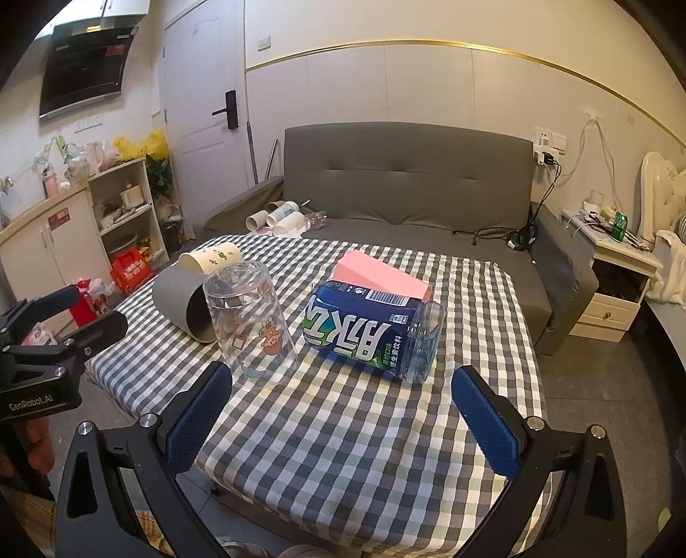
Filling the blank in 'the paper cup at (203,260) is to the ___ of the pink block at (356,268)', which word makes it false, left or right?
right
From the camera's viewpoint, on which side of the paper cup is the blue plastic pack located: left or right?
right
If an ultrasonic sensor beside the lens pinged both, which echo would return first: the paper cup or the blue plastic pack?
the blue plastic pack
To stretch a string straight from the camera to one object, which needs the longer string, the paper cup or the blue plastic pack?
the paper cup
